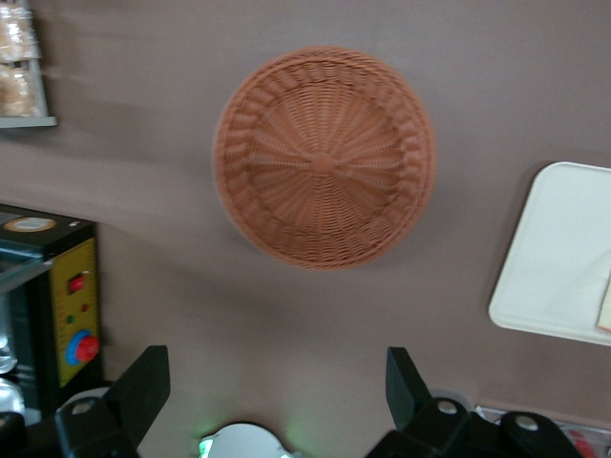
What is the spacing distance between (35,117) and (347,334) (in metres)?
0.57

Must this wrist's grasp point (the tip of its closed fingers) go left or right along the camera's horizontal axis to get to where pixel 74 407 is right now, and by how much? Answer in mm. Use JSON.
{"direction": "left", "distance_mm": 54}

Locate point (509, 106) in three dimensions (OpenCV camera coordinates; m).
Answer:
(0.269, -0.171, 0.491)

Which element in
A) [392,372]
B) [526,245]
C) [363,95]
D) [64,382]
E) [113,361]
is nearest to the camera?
[392,372]

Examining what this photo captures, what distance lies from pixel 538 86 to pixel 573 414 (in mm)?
551

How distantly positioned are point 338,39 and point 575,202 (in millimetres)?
400

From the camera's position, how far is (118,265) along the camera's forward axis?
0.63 meters

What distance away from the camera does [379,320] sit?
2.021 ft

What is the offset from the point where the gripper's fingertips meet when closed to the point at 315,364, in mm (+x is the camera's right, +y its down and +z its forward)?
(25, 181, 494)

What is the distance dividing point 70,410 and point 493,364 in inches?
26.15

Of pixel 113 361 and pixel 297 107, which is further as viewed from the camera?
pixel 113 361

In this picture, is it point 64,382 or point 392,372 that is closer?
point 392,372

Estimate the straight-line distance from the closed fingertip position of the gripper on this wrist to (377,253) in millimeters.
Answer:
373

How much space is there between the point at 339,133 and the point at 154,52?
0.28 m

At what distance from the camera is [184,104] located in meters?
0.54

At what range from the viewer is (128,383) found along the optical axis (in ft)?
0.39

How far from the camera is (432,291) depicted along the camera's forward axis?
589mm

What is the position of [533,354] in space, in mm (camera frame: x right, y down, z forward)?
(371, 199, 606)

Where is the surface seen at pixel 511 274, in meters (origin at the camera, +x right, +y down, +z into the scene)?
(0.311, 0.062, 0.565)

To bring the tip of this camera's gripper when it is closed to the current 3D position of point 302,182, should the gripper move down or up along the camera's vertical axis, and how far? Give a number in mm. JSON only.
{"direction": "up", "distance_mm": 127}

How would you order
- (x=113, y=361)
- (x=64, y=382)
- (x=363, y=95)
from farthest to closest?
(x=113, y=361)
(x=64, y=382)
(x=363, y=95)

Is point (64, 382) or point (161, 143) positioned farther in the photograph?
point (64, 382)

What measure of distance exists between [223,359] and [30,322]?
0.995 feet

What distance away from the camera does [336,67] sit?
1.511 feet

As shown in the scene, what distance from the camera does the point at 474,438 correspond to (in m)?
0.10

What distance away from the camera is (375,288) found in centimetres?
59.8

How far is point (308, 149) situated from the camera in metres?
0.53
